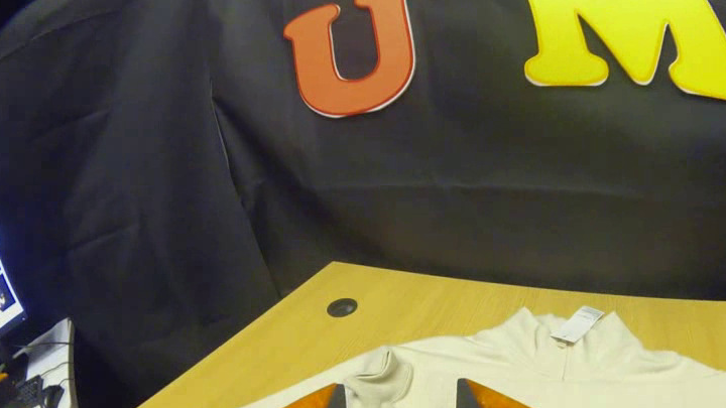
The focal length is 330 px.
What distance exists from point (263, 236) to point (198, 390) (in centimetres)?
54.8

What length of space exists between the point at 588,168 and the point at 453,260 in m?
0.305

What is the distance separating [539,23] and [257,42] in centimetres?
59.5

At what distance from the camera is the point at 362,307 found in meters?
0.532

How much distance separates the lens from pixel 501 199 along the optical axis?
1.561 feet

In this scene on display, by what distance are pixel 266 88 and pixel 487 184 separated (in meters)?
0.538

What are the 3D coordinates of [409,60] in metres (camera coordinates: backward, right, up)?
(-0.486, 0.069, 0.272)

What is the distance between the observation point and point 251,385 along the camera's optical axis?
0.380 metres

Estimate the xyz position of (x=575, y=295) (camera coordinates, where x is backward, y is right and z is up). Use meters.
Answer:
(-0.413, 0.335, -0.155)

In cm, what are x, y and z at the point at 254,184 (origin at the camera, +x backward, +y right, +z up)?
(-81.8, -28.4, 6.3)

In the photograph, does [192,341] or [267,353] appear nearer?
[267,353]

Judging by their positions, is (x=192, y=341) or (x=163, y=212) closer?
(x=163, y=212)

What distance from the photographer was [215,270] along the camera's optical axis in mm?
786

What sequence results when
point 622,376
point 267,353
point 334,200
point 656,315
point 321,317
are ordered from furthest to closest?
point 334,200 > point 321,317 > point 267,353 > point 656,315 > point 622,376

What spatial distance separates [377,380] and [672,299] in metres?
0.479

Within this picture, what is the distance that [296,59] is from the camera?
615 mm

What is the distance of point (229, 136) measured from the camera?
0.789 meters

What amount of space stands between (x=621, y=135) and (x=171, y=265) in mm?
975

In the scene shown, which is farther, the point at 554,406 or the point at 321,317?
the point at 321,317

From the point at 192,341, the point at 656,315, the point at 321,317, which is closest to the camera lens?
the point at 656,315

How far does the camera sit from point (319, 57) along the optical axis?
584 mm

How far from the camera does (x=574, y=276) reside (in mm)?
433

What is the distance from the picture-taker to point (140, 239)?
0.727 m
